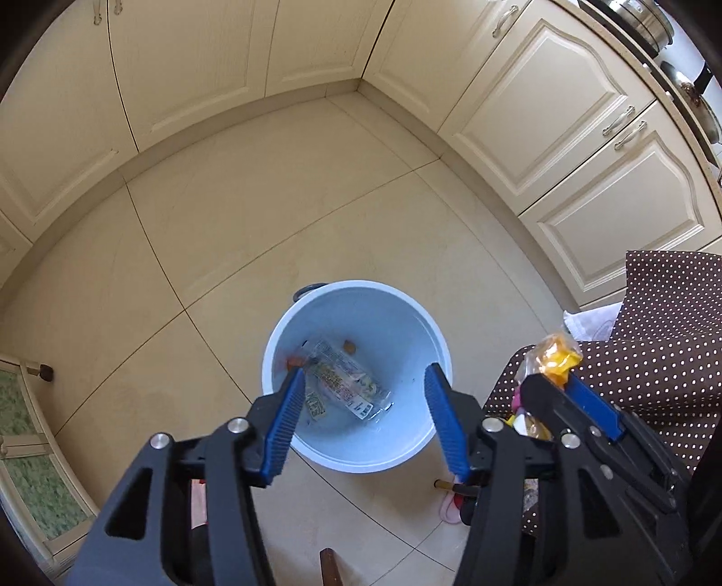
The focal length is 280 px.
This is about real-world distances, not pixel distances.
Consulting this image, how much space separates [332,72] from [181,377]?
105.9 centimetres

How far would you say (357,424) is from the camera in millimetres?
505

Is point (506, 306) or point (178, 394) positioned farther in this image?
point (506, 306)

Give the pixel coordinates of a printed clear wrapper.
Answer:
(348, 383)

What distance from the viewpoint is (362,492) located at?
50.2 centimetres

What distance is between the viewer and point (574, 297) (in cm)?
79.2

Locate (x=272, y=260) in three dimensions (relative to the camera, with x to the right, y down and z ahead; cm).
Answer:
(-21.0, -9.4, 60.9)

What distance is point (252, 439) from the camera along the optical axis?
72 millimetres

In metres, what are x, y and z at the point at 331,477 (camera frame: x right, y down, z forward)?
(-0.068, 0.369, 0.497)

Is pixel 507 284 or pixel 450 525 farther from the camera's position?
pixel 507 284

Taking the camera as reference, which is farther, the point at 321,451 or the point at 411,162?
the point at 411,162

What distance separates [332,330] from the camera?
1.733 feet

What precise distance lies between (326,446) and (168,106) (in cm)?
84.8

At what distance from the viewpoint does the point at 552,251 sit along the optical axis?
77.9 centimetres

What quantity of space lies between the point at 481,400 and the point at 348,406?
14.75 inches

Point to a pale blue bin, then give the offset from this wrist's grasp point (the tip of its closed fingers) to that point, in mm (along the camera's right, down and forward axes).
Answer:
[357,285], offset (-9, -56, 230)

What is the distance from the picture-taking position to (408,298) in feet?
1.223

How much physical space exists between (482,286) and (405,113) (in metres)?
0.705

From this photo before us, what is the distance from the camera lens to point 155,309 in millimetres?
492
